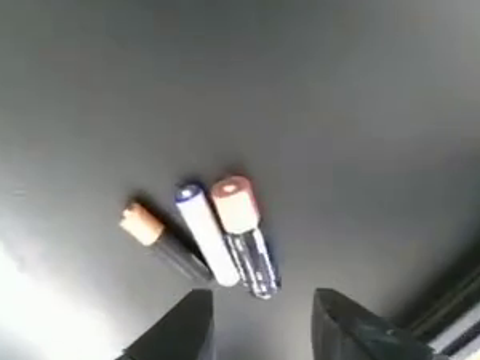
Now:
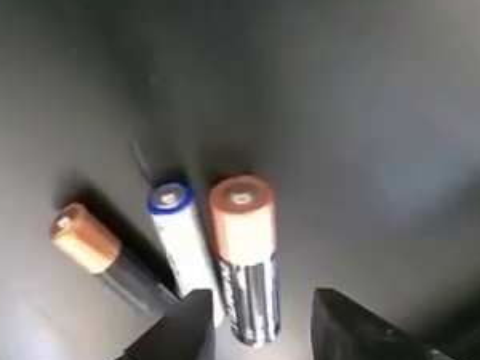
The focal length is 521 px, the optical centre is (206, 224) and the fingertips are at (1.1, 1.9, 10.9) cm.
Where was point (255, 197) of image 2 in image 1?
[237, 186]
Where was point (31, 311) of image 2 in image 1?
[106, 273]
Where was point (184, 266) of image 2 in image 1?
[203, 240]
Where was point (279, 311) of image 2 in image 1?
[277, 271]
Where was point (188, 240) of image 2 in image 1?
[204, 222]
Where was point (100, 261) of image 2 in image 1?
[149, 237]
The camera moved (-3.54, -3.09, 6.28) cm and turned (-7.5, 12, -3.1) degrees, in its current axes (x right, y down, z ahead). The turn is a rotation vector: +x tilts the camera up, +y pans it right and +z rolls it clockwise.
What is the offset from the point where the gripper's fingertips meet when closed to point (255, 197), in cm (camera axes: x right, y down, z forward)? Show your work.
Same point in image 1: (237, 186)
Lens distortion: small
Without the rotation = (237, 186) rotated by (7.5, -12, 3.1) degrees = (131, 114)
Shift in x = 131 - 255 = -124 px
Pixels from centre = 131 - 206 = -75 px
Depth = (focal length · move right - pixels from centre · move ahead) / shift = (521 · (-3.54) - (-75) · 6.28) / (-124) = (-1844.34 - (-471)) / (-124) = -1373.34 / (-124) = 11.1 cm
Right of the camera = (x - centre x) · depth / focal length = (255 - 206) · 11.1 / 521 = 1.0 cm
Down from the camera = (y - centre y) · depth / focal length = (197 - 224) · 11.1 / 521 = -0.6 cm
Offset = (right, down, depth) - fingertips = (1.0, -0.6, 11.1) - (1.1, 1.9, 10.9) = (-0.1, -2.5, 0.2) cm
Would the fingertips close on that exact spot? no
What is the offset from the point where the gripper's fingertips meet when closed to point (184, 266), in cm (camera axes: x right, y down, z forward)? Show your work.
Same point in image 1: (203, 240)
Lens distortion: small
Without the rotation = (203, 240) rotated by (7.5, -12, 3.1) degrees = (93, 168)
Shift in y = 168 - 266 = -98 px
Pixels from centre = 168 - 224 = -56 px
Depth = (focal length · move down - pixels from centre · move ahead) / shift = (521 · (-3.09) - (-56) · 6.28) / (-98) = (-1609.89 - (-351.68)) / (-98) = -1258.21 / (-98) = 12.8 cm
Right of the camera = (x - centre x) · depth / focal length = (184 - 206) · 12.8 / 521 = -0.5 cm
Down from the camera = (y - centre y) · depth / focal length = (266 - 224) · 12.8 / 521 = 1.0 cm
Offset = (right, down, depth) - fingertips = (-0.5, 1.0, 12.8) - (1.1, 1.9, 10.9) = (-1.6, -0.9, 1.9) cm
Would the fingertips close on that exact spot? no
